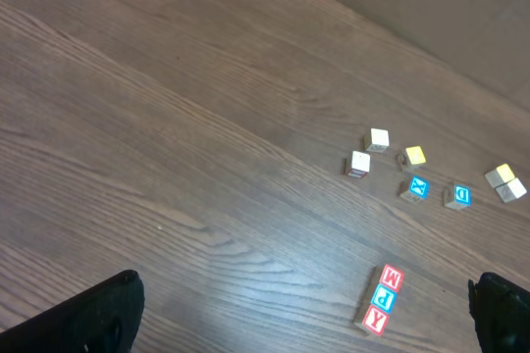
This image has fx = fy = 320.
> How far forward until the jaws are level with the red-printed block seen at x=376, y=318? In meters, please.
0.225
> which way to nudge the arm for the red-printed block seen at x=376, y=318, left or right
right
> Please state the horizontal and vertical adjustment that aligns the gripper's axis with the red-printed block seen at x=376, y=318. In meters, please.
right by 0.093, then down by 0.281
